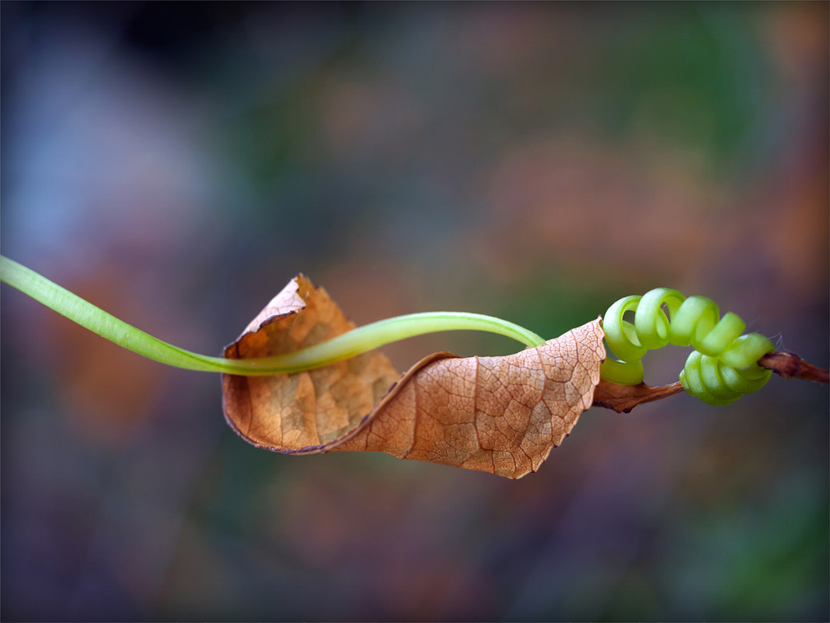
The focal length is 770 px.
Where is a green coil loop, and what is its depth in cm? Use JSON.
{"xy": [685, 327], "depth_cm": 4.5}
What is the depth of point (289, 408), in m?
0.053
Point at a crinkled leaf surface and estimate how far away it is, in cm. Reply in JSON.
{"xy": [415, 401], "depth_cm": 4.7}
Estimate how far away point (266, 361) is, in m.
0.054
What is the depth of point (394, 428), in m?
0.046
